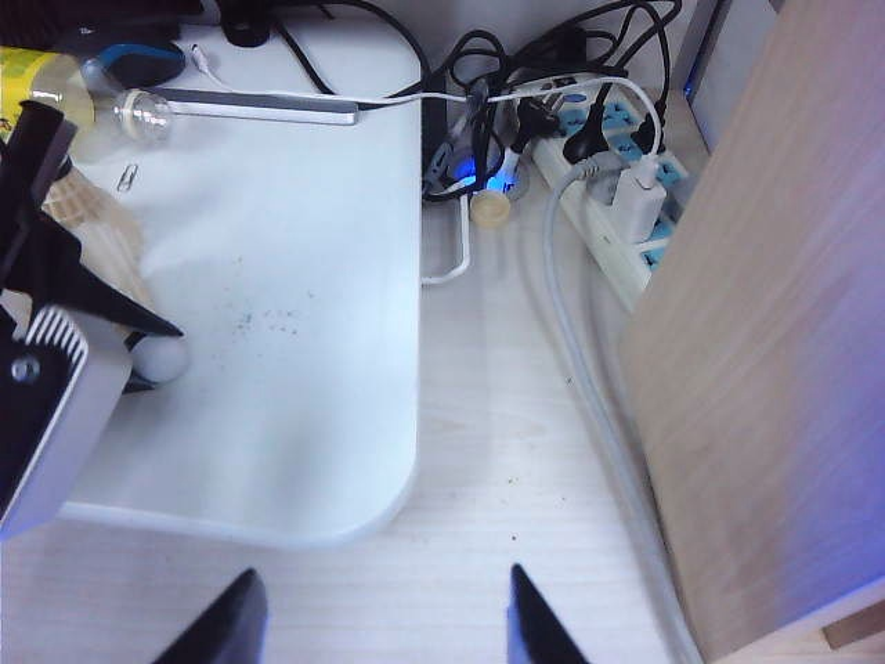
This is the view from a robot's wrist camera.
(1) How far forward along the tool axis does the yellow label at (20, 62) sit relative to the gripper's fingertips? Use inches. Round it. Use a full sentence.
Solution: Along the tool axis, the yellow label at (20, 62) sits beyond the tool tip by 14 in.
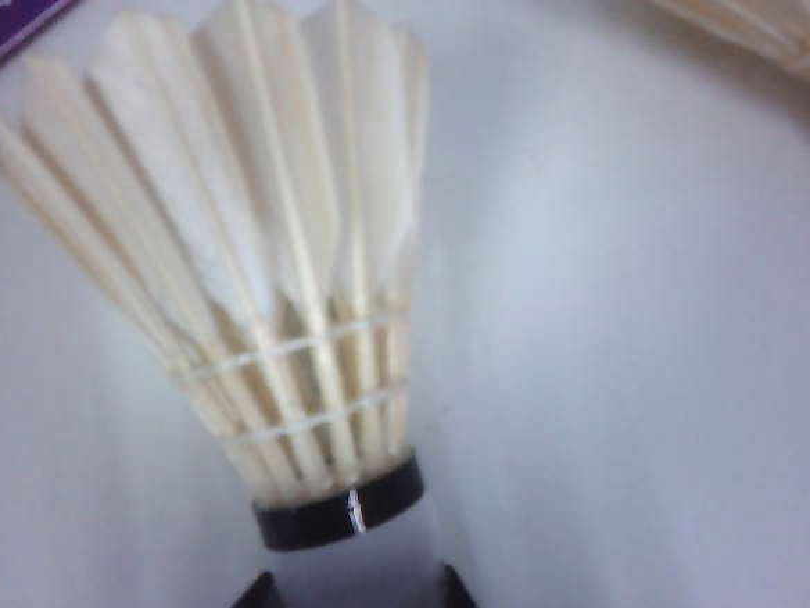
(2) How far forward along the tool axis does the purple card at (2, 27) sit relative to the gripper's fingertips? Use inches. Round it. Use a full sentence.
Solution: Along the tool axis, the purple card at (2, 27) sits beyond the tool tip by 3 in.
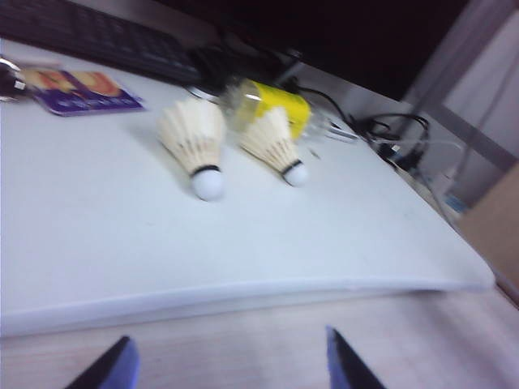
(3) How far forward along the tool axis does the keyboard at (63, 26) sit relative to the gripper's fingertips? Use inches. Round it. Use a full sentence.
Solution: Along the tool axis, the keyboard at (63, 26) sits beyond the tool tip by 14 in.
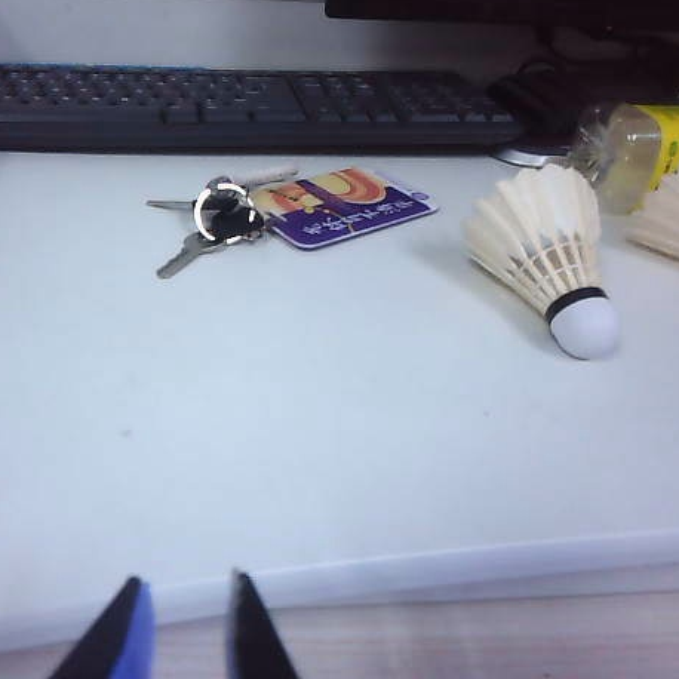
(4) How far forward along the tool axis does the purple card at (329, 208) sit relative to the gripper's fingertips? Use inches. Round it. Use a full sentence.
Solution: Along the tool axis, the purple card at (329, 208) sits beyond the tool tip by 12 in.
